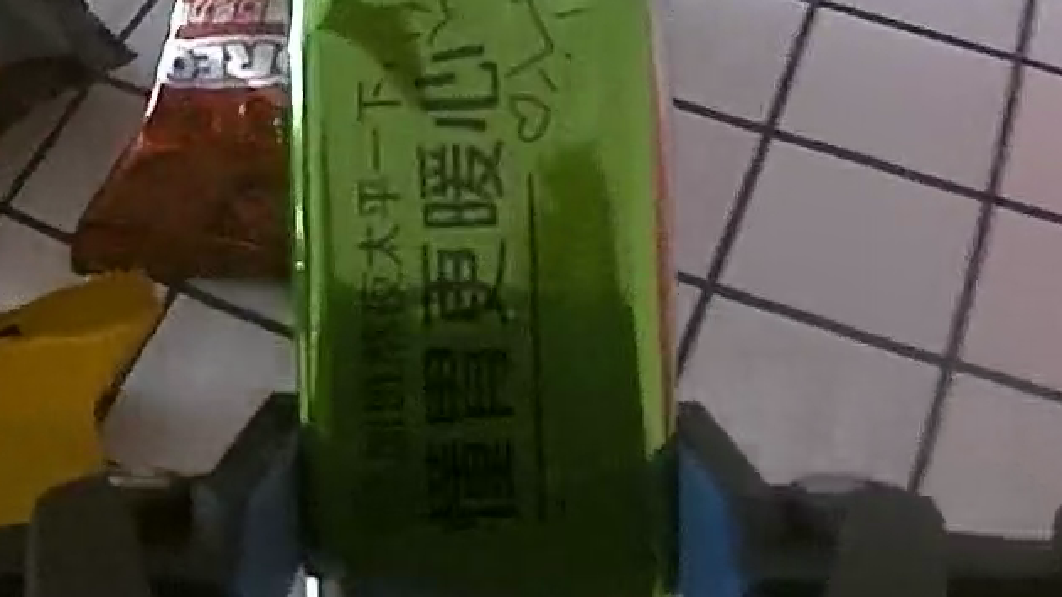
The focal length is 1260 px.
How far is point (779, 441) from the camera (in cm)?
21.3
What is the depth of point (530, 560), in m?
0.12
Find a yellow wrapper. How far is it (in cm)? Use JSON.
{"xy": [16, 388], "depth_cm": 20.2}
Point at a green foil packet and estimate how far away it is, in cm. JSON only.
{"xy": [476, 54], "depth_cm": 13.5}
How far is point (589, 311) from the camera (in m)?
0.13
